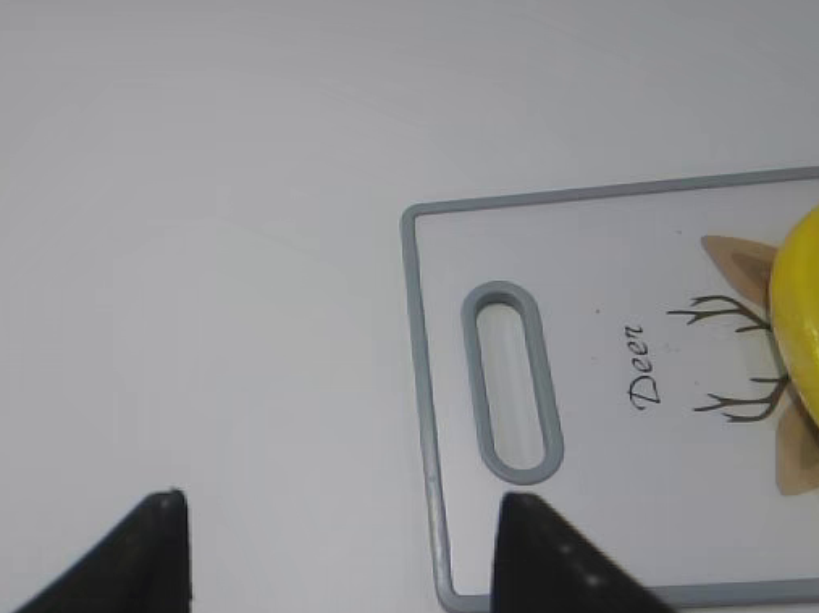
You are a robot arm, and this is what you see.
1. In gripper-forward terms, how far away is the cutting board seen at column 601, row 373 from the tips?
Approx. 27.3 centimetres.
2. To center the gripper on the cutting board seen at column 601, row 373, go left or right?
My answer: right.
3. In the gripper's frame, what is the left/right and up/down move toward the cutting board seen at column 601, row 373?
Move 13.7 centimetres right and 8.4 centimetres down.
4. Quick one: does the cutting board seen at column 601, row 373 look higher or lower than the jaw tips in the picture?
The cutting board seen at column 601, row 373 is higher in the picture.
